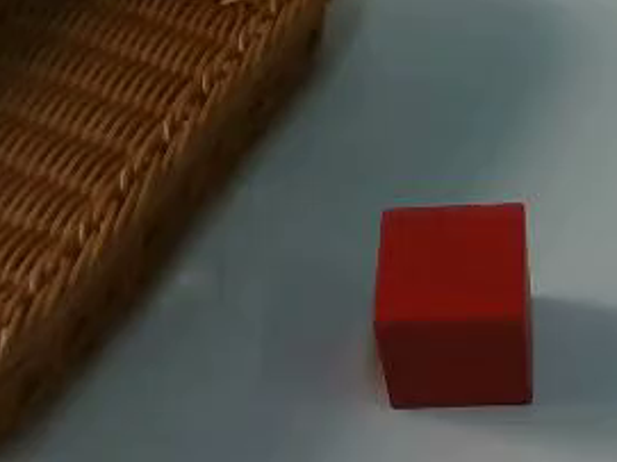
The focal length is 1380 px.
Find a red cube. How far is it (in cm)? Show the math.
Position in the image: (454, 292)
Edges: (451, 208), (454, 406)
Span in pixels = sqrt((454 - 451)^2 + (406 - 208)^2) = 198 px
Real span: about 6.8 cm
Depth = focal length * real span / span in pixels = 1380 * 6.8 / 198 = 47.4 cm
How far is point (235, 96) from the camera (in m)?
0.52
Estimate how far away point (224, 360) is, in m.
0.50
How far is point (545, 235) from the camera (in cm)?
52.6
